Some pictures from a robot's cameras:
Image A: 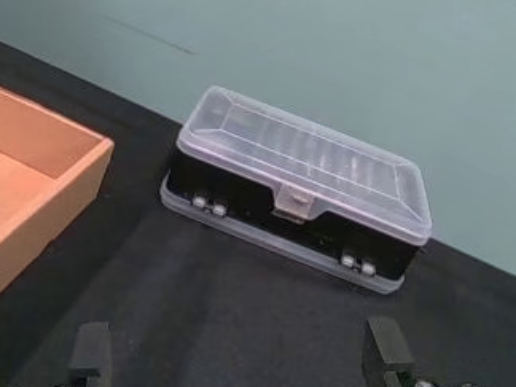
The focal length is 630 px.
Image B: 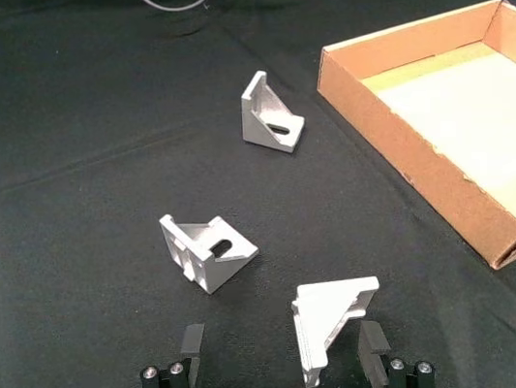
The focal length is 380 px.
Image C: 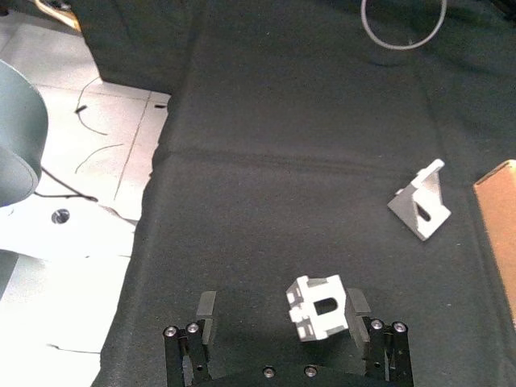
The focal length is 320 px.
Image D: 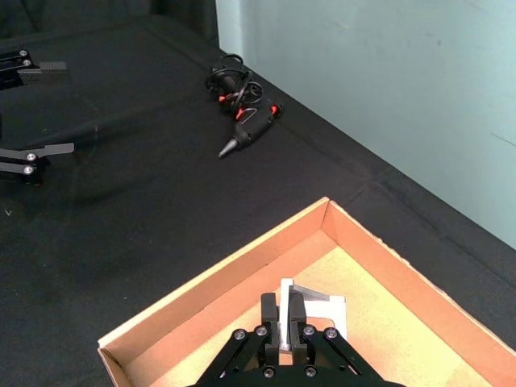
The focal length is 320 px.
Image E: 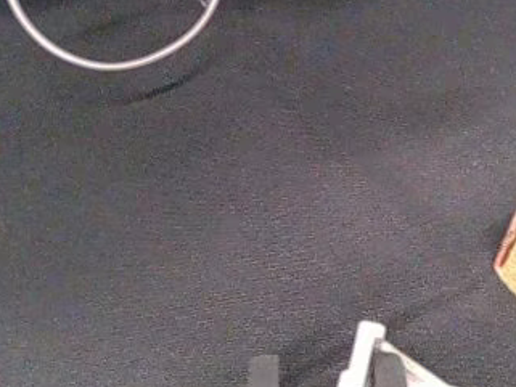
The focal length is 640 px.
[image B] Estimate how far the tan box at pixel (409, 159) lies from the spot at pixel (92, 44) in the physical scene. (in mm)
316 millimetres
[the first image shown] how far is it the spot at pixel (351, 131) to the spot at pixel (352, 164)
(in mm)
329 millimetres
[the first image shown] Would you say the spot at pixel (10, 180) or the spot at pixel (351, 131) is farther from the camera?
The spot at pixel (351, 131)
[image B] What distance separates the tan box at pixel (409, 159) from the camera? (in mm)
260 millimetres
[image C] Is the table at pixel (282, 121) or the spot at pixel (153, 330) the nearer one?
The spot at pixel (153, 330)
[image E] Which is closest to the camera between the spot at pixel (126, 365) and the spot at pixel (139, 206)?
The spot at pixel (126, 365)
